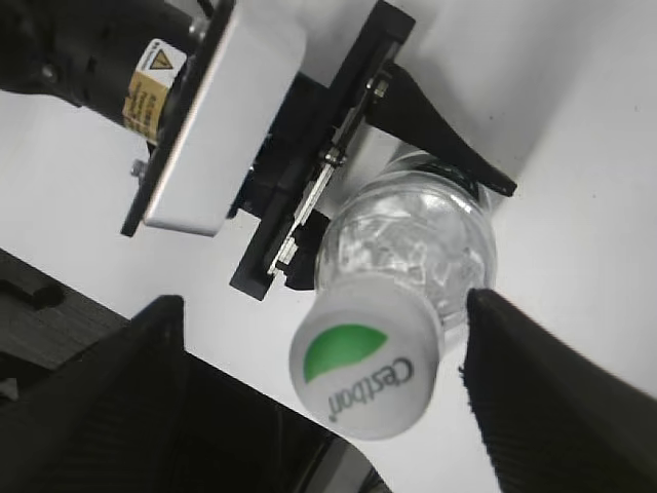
how far away is the point at (310,43) from the camera in this shot
[inches] Format: JSON
Answer: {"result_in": 10}
I'd like to know which is nearer the camera: the point at (626,204) or the cap near (359,371). Format: JSON
Answer: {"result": "cap near (359,371)"}
Less than 8 inches from the camera: is that where the point at (329,349) is? Format: JSON
Answer: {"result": true}
Depth of the point at (308,114) minus depth of the point at (156,446)? [inches] Format: JSON
Answer: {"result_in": 4}
Which is closer to the camera if you compare the point at (13,300) and the point at (114,397)? Format: JSON
Answer: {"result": "point at (114,397)"}
How far off is the point at (308,114) from the cap near (359,371)? [inches] Format: JSON
Answer: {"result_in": 5}
